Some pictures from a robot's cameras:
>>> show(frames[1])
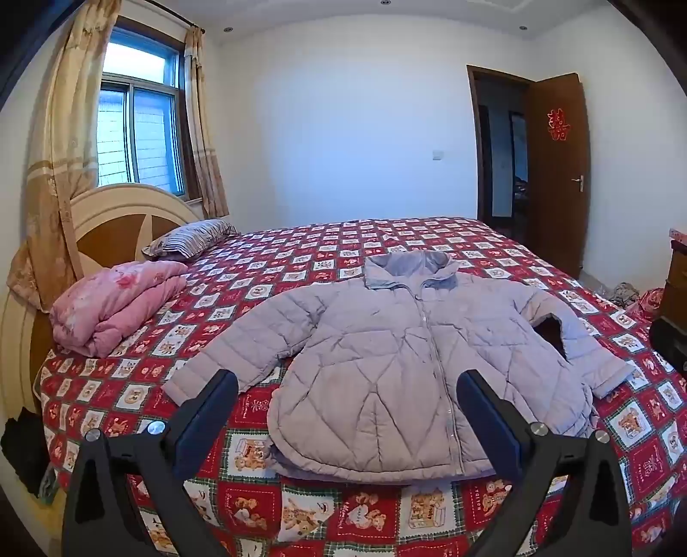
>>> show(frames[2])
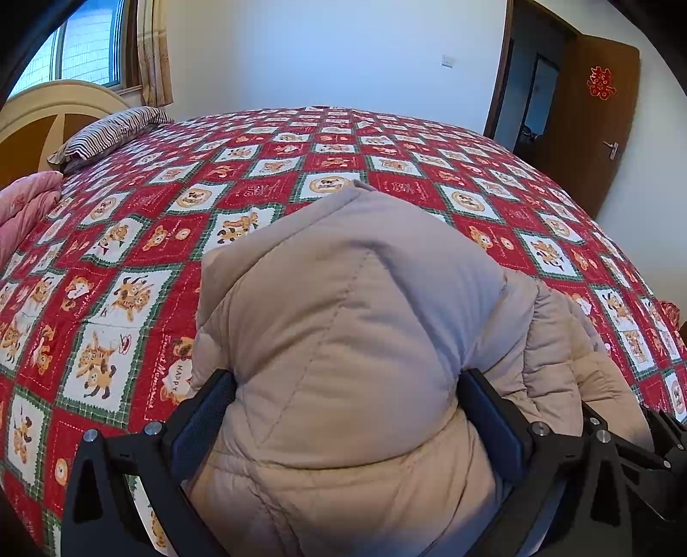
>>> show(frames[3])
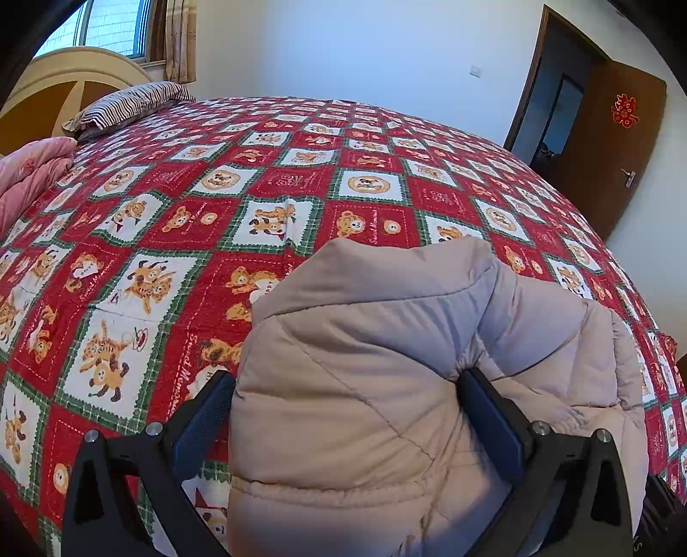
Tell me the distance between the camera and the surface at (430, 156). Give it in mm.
466

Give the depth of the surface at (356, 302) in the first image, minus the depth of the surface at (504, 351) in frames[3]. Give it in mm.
493

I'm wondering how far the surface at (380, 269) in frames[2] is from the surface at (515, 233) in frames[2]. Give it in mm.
305

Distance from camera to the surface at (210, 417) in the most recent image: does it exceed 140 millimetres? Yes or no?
no

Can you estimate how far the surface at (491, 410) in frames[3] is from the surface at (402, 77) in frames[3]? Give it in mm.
2111

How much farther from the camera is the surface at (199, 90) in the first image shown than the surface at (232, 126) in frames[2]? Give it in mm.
763

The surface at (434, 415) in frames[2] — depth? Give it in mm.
84

